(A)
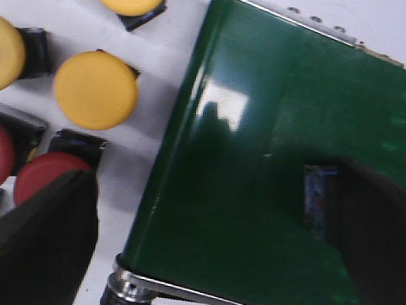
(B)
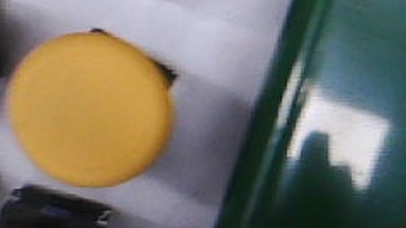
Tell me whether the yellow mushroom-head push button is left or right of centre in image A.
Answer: left
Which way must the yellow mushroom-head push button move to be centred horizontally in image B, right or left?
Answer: right
